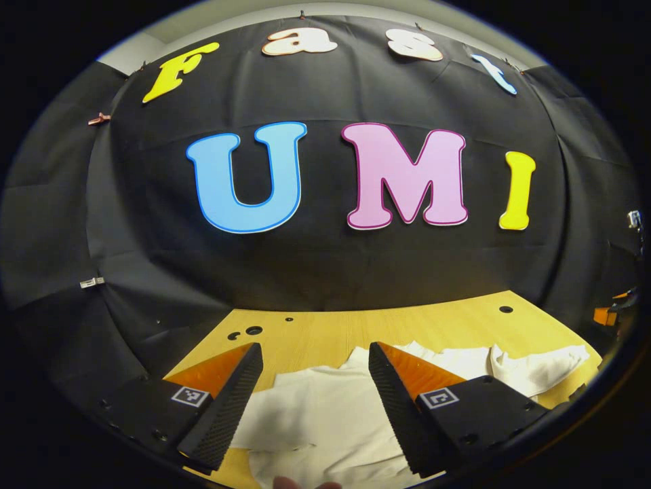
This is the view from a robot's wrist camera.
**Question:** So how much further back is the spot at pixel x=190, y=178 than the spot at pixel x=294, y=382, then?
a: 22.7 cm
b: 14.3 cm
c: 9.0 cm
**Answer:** b: 14.3 cm

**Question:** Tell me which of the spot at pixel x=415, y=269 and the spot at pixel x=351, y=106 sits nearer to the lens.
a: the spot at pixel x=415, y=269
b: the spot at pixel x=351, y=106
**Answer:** b: the spot at pixel x=351, y=106

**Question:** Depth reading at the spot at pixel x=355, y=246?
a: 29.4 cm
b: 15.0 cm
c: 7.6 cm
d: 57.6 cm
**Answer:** d: 57.6 cm

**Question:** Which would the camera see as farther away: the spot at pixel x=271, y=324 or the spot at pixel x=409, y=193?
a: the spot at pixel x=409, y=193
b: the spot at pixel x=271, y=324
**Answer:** b: the spot at pixel x=271, y=324

